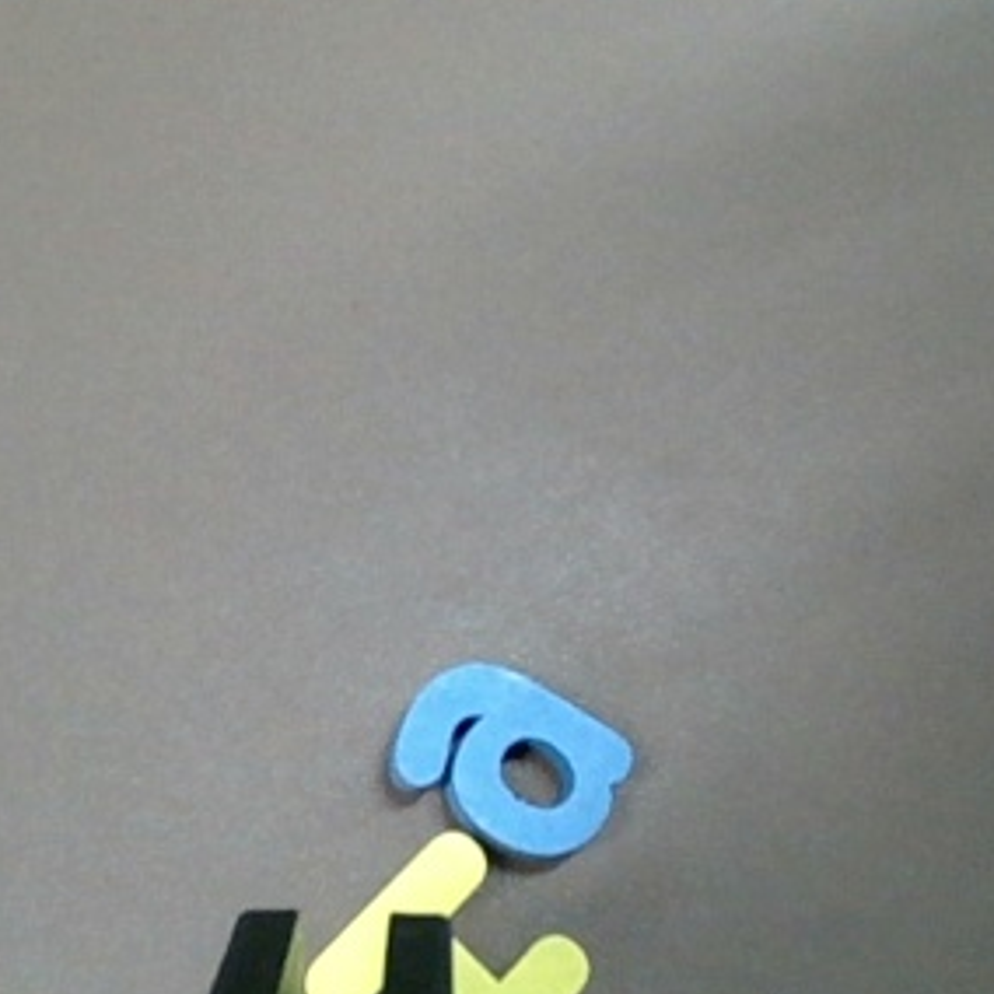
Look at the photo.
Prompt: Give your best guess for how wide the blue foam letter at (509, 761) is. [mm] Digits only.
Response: 34

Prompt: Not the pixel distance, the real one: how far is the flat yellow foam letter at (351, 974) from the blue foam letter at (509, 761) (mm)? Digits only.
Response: 39

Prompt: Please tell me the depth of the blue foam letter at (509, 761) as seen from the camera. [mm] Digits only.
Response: 207

